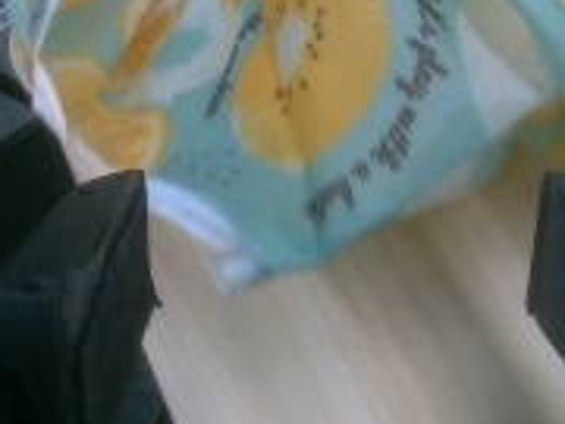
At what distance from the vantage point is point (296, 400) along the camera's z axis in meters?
0.150

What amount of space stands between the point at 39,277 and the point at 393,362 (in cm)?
9.4

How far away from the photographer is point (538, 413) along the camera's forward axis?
0.135 meters

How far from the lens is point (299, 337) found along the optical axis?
15.4cm

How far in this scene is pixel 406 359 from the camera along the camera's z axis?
14.6cm

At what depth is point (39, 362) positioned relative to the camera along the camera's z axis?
0.221ft

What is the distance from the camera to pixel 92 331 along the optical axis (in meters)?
0.072

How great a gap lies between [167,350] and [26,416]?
0.312 feet

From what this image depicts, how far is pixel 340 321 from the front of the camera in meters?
0.152

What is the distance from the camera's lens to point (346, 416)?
5.73 inches

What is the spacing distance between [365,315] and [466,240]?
28mm

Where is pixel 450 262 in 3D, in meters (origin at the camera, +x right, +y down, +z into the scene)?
(0.037, 0.011, 0.150)

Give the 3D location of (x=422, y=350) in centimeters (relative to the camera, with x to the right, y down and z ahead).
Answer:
(2.9, 2.9, 14.6)

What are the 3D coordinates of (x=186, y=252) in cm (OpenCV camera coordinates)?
(-2.4, 1.0, 17.0)

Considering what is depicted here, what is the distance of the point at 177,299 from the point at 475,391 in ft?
0.233

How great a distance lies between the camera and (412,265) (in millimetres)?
152
